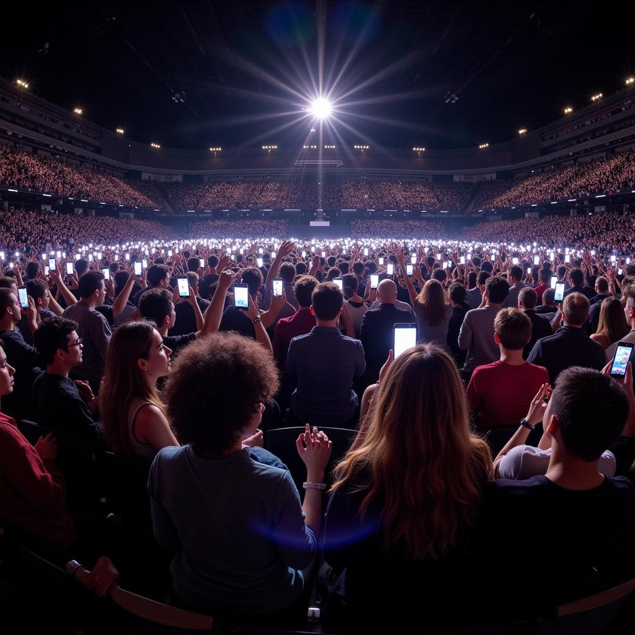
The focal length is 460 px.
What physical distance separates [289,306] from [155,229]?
4657 cm

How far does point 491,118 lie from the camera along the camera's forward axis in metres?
47.5

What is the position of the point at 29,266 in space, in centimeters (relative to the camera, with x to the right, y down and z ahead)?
(-568, -101, 901)

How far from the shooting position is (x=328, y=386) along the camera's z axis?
396 cm

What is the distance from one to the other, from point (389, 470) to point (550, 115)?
171ft

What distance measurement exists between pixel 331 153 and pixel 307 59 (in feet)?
89.0

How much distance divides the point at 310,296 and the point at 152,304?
1704mm

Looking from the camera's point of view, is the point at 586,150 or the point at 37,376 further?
the point at 586,150

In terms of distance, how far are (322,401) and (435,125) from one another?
5481cm

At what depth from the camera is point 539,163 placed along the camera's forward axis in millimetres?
48125

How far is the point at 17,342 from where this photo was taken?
418 cm

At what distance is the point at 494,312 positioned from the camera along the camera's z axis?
5.19 m

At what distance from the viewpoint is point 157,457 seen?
6.12 ft

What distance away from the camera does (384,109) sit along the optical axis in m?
45.8

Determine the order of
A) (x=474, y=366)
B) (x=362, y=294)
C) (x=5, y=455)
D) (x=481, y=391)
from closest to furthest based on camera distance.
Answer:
1. (x=5, y=455)
2. (x=481, y=391)
3. (x=474, y=366)
4. (x=362, y=294)

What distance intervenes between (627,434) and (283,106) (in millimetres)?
48141

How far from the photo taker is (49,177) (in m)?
33.6

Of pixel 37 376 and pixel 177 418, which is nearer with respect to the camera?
pixel 177 418

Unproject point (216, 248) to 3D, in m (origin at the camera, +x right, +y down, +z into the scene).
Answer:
(-5.64, -3.87, 25.56)

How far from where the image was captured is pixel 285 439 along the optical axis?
3016 mm

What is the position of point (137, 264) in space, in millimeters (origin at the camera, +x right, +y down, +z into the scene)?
(-4735, -1394, 12008)

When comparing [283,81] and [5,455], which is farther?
[283,81]

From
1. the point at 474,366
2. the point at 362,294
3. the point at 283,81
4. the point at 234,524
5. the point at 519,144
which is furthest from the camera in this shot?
the point at 519,144
